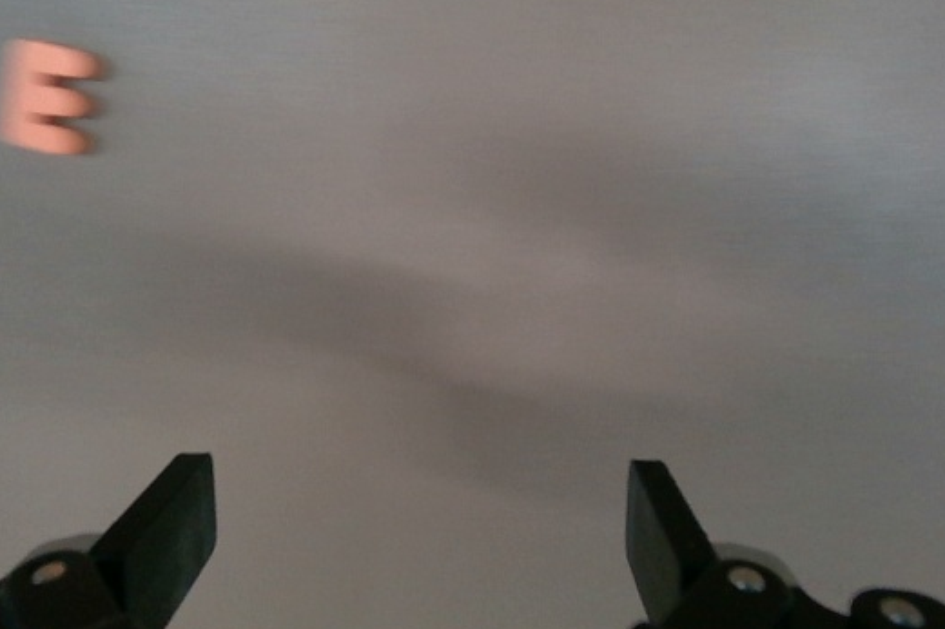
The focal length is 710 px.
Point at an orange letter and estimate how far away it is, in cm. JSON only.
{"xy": [35, 96], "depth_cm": 20.9}
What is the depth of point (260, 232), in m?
0.22
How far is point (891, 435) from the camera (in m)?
0.23
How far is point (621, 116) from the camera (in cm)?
21.4
